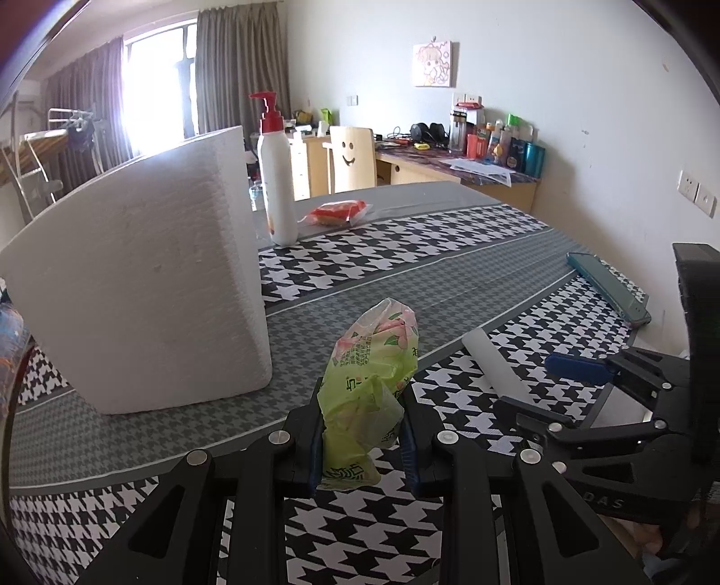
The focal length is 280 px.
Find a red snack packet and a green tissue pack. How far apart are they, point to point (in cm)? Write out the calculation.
Red snack packet: at (338, 212), depth ≈ 36.9 cm
Green tissue pack: at (371, 383), depth ≈ 8.8 cm
Difference in the image plane ≈ 16.8 cm
Depth difference = 36.9 - 8.8 = 28.1 cm
Straight-line distance = √(difference in the image plane² + depth difference²) = √(16.8² + 28.1²) = 32.7 cm
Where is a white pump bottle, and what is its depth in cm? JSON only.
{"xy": [276, 179], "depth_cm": 27.9}
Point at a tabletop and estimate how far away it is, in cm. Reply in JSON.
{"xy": [472, 251], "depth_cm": 33.4}
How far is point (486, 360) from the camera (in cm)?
19.2
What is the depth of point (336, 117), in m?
2.04
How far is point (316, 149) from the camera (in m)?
1.53
